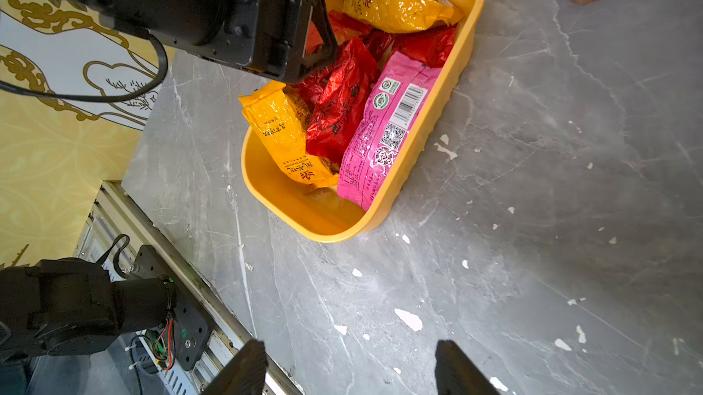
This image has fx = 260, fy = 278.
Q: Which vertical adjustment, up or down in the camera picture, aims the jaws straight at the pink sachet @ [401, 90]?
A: up
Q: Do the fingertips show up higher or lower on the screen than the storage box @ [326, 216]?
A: lower
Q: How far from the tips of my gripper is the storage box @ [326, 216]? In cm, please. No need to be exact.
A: 19
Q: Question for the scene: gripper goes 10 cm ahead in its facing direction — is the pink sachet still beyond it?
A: yes
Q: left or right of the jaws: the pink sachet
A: right
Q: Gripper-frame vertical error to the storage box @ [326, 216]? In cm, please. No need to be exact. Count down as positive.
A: 5
